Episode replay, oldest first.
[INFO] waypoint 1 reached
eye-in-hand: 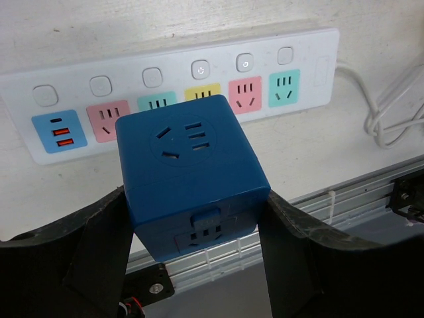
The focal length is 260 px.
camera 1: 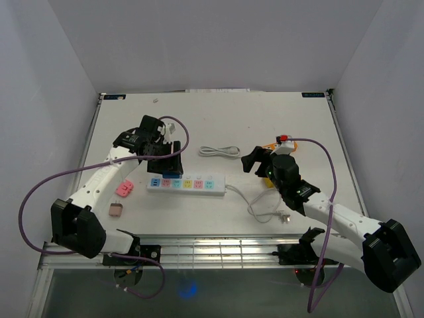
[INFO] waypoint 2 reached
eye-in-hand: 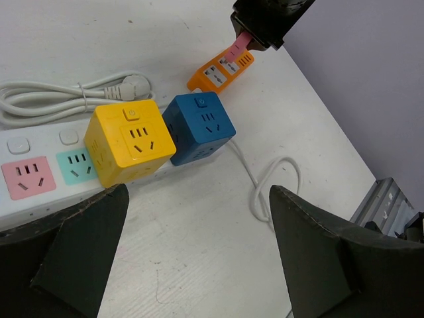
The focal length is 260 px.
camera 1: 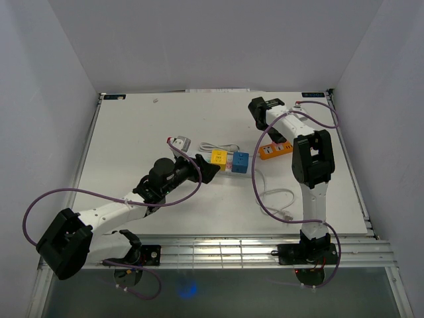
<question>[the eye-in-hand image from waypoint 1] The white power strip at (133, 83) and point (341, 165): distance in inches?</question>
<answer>That's roughly 12.5 inches.</answer>
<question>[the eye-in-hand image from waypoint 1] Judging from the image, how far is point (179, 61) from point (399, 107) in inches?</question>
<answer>approx 12.9 inches</answer>
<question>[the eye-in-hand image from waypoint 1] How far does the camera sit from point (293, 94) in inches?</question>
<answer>10.5 inches or so.</answer>
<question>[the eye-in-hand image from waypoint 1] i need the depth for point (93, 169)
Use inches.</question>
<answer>Its depth is about 10.7 inches.</answer>
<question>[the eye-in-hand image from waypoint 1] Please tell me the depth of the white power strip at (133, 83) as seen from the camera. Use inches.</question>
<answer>8.5 inches or so.</answer>
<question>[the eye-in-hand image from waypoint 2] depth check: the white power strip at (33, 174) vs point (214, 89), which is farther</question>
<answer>Point (214, 89), I'd say.</answer>
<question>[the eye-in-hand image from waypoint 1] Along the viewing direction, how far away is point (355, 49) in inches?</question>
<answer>I'd estimate 11.7 inches.</answer>
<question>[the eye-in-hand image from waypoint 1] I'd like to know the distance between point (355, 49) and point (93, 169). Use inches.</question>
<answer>Looks like 12.7 inches.</answer>
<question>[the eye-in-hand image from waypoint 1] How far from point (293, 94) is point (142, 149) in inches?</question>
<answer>Approximately 7.9 inches.</answer>
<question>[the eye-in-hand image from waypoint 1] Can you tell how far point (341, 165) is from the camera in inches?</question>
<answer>Close to 15.0 inches.</answer>
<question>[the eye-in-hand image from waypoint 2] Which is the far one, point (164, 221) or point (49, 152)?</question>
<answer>Point (164, 221) is further.</answer>
